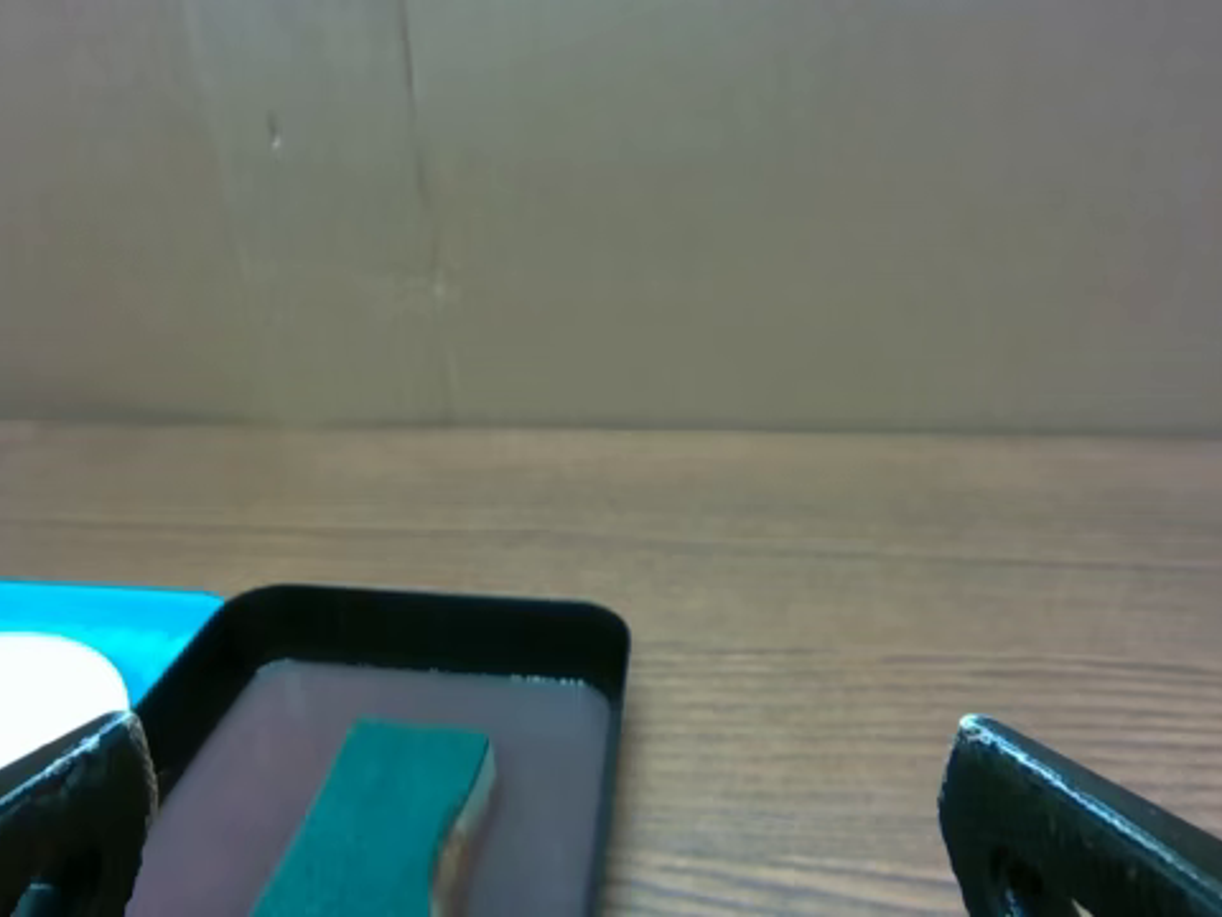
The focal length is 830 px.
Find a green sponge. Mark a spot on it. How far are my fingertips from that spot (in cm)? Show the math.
Where the fingertips would meet: pixel (541, 758), depth ≈ 9.5 cm
Green sponge: pixel (372, 862), depth ≈ 25.7 cm
Forward = object depth − fingertip depth = 25.7 − 9.5 = 16.2 cm
Right of the fingertips ≈ -5.3 cm
Down from the fingertips ≈ 9.2 cm
Straight-line distance = √(forward² + right² + down²) = √(16.2² + (-5.3)² + 9.2²) = 19.4 cm
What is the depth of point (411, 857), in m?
0.26
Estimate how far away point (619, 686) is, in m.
0.34
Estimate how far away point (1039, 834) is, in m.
0.08
